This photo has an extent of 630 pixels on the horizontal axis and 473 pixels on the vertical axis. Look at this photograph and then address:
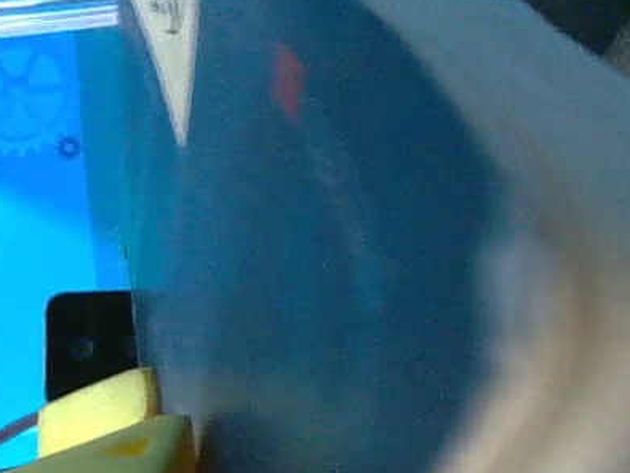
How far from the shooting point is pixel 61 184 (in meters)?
0.752

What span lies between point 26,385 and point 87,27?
1.455 feet

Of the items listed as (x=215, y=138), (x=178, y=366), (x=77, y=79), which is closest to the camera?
(x=215, y=138)

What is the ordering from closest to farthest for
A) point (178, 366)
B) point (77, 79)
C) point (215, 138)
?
point (215, 138), point (178, 366), point (77, 79)

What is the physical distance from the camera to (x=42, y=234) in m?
0.744

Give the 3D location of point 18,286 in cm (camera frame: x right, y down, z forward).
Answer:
(-35.6, 6.0, 73.6)

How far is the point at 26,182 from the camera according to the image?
2.456 ft

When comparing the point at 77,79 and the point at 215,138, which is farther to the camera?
the point at 77,79

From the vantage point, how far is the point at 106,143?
0.760 metres

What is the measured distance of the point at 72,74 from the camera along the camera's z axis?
30.05 inches

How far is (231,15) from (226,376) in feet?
0.165

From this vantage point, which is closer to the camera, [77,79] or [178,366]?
[178,366]

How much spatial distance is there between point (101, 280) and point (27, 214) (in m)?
0.122

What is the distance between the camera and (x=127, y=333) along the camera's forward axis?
0.735ft

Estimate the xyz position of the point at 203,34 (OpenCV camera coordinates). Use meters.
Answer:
(-0.015, -0.027, 0.083)

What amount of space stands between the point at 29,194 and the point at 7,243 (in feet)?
0.215

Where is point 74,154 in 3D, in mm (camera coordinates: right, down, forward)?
(-297, -102, 756)

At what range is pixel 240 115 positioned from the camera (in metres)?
0.075

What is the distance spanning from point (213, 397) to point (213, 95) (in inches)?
1.82

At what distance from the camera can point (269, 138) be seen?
6.9 cm

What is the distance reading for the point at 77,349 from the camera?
21.4 centimetres

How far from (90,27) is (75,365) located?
0.666m
